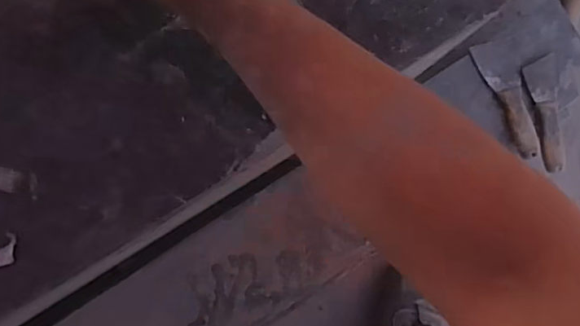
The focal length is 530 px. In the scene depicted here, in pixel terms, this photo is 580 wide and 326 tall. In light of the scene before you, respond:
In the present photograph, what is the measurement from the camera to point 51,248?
406 millimetres

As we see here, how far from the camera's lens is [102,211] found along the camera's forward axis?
1.300 ft

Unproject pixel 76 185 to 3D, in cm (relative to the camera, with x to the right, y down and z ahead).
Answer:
(-15.5, 1.5, 39.2)

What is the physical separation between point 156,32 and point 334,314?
22.24 inches

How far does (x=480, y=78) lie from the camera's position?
76.5 centimetres

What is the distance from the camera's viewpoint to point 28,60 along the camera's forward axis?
40.3 centimetres

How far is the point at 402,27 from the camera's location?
419 millimetres

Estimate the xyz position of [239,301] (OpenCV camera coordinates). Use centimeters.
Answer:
(-7.0, 19.0, 74.4)

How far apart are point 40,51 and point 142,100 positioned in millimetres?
85

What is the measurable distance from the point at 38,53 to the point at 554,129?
68.2 centimetres

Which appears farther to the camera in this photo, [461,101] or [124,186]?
[461,101]

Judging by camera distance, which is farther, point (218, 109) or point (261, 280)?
point (261, 280)

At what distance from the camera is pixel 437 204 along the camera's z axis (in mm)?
228

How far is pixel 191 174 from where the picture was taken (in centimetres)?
40.4

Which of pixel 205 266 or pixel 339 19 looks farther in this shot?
pixel 205 266

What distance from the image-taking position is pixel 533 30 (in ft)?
2.547

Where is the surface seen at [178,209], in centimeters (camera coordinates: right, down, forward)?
(-8.4, 3.4, 40.5)

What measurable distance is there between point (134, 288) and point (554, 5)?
2.464 ft

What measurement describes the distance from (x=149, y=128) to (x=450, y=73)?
1.687 feet

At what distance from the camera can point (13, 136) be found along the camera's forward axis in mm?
400

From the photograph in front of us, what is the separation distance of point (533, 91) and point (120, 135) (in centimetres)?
61.2
